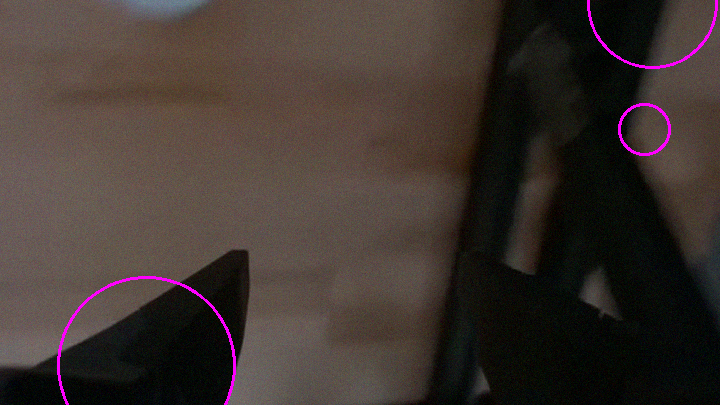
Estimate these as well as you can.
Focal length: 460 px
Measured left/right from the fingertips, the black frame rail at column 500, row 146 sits 7.4 cm right.
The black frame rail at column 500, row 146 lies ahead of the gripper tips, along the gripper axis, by 11.1 cm.
